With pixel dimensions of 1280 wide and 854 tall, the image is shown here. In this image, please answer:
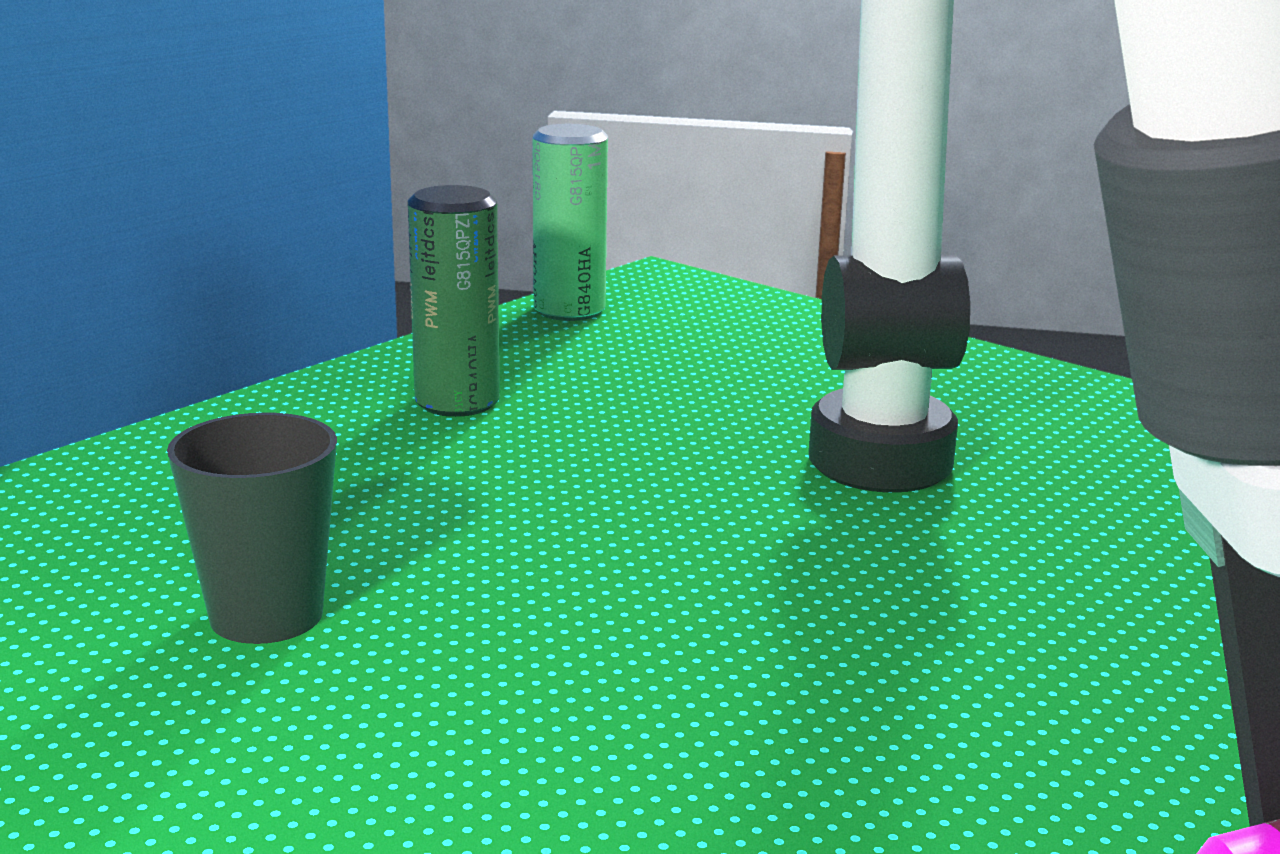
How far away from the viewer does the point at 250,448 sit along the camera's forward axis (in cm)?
73.8

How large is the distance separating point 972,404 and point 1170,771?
1.312ft

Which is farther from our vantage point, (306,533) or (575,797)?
(306,533)

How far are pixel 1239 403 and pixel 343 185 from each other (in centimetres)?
121.9

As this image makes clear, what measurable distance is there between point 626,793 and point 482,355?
15.70 inches

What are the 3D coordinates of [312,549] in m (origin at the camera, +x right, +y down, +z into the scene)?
(-0.147, 0.055, 0.707)

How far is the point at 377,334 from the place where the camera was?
153.8 centimetres

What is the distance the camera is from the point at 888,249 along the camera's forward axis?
2.783 ft

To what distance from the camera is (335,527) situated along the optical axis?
0.825 meters

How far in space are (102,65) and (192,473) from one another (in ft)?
2.218

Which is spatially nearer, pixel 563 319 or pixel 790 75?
pixel 563 319

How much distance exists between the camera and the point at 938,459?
87.9 cm

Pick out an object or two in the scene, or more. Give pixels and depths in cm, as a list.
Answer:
- can (569, 221): 110.9 cm

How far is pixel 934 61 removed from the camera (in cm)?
82.8

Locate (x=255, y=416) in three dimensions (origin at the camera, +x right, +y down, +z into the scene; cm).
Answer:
(-17.9, -0.5, 73.5)

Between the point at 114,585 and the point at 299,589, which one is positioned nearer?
the point at 299,589

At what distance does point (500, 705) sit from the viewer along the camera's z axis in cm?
67.2

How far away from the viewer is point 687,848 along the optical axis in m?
0.585
